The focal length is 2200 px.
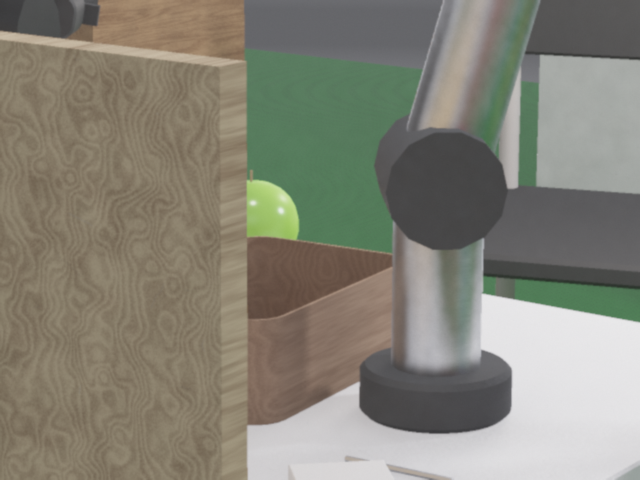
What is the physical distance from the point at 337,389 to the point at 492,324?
0.222 m

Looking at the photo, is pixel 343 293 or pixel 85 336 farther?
pixel 343 293

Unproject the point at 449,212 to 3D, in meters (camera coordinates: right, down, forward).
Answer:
(0.086, -0.018, 1.465)

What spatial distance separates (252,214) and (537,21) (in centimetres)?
126.2

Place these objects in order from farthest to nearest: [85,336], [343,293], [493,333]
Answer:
[493,333] > [343,293] > [85,336]

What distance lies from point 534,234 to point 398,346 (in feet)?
4.444

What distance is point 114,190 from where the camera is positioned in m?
1.056

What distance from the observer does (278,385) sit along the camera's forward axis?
1.511m

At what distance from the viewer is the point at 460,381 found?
1495 mm

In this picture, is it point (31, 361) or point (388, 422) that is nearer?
point (31, 361)

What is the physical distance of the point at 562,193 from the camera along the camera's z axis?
309.0 centimetres

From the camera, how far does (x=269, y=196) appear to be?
6.237 feet

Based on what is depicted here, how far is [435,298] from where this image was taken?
149.2 cm

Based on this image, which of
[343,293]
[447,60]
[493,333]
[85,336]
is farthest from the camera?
[493,333]

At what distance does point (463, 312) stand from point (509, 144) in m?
1.623

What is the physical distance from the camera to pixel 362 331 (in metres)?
1.605

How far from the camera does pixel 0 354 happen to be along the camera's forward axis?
1124mm

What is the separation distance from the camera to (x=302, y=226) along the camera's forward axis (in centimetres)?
488.1

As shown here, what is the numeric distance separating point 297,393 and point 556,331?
29.4 centimetres

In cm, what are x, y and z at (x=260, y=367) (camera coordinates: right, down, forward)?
(-4.1, 8.7, 150.2)

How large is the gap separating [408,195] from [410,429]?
0.163 metres

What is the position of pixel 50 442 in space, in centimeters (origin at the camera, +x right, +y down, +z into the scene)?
(-13.7, 10.3, 111.5)
